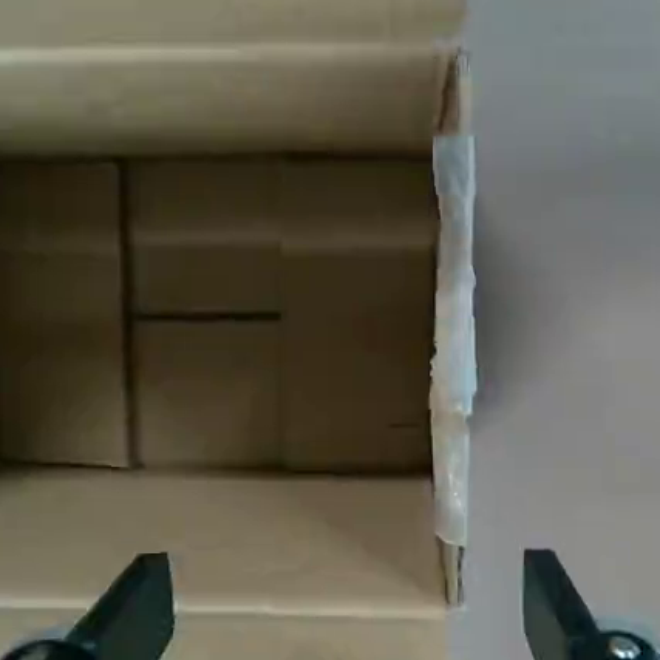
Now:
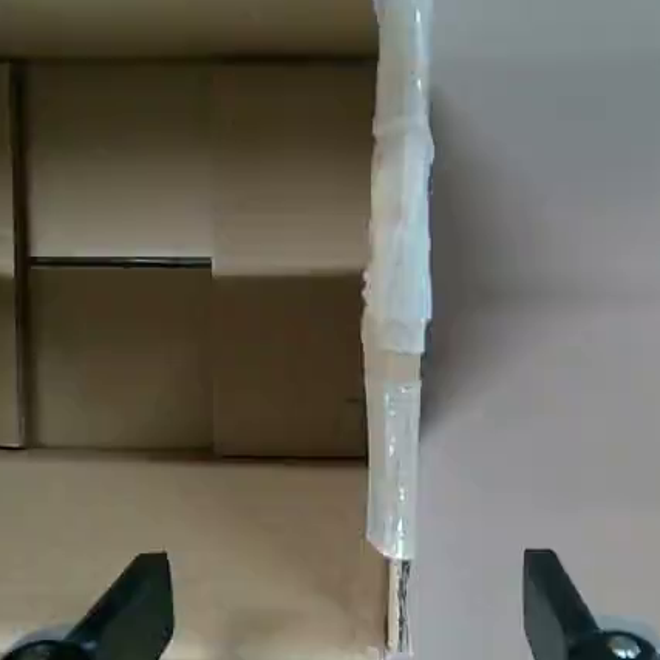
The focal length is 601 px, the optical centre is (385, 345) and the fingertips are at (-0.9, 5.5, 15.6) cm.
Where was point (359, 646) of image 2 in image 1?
[424, 603]
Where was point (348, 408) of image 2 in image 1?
[393, 432]
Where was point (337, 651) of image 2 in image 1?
[406, 607]
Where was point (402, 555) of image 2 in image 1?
[460, 543]
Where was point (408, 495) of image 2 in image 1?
[463, 502]
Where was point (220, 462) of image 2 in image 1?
[293, 476]
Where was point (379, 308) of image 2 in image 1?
[442, 385]
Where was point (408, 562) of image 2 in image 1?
[463, 547]
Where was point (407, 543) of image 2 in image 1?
[463, 534]
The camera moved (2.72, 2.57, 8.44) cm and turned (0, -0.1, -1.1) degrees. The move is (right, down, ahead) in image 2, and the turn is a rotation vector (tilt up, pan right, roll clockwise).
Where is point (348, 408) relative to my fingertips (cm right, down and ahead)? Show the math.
In image 1: (393, 432)
Lens distortion: small
With the camera's turn undone = (393, 432) rotated by (0, 0.1, 1.1) degrees = (392, 432)
Parallax in x = 392 - 348 = 44 px
Pixels from centre = 392 - 385 = 7 px
Depth = (focal length * move right - pixels from centre * move ahead) / parallax = (601 * 2.72 - 7 * 8.44) / 44 = (1634.72 - 59.08) / 44 = 1575.64 / 44 = 35.8 cm
Right of the camera = (x - centre x) * depth / focal length = (348 - 385) * 35.8 / 601 = -2.2 cm
Down from the camera = (y - centre y) * depth / focal length = (408 - 345) * 35.8 / 601 = 3.8 cm
From the fingertips = (right, down, depth) - fingertips = (-2.2, 3.8, 35.8) - (-0.9, 5.5, 15.6) = (-1.3, -1.7, 20.2) cm
If I closed now, would that point be between the fingertips? no
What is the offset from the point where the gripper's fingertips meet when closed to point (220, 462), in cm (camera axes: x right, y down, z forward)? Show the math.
In image 1: (293, 476)
Lens distortion: small
With the camera's turn undone = (293, 476) rotated by (0, 0.1, 1.1) degrees = (292, 474)
Parallax in x = 292 - 220 = 72 px
Pixels from centre = 292 - 385 = -93 px
Depth = (focal length * move right - pixels from centre * move ahead) / parallax = (601 * 2.72 - (-93) * 8.44) / 72 = (1634.72 - (-784.92)) / 72 = 2419.64 / 72 = 33.6 cm
Right of the camera = (x - centre x) * depth / focal length = (220 - 385) * 33.6 / 601 = -9.2 cm
Down from the camera = (y - centre y) * depth / focal length = (462 - 345) * 33.6 / 601 = 6.5 cm
From the fingertips = (right, down, depth) - fingertips = (-9.2, 6.5, 33.6) - (-0.9, 5.5, 15.6) = (-8.3, 1.0, 18.0) cm
If I closed now, would that point be between the fingertips? no
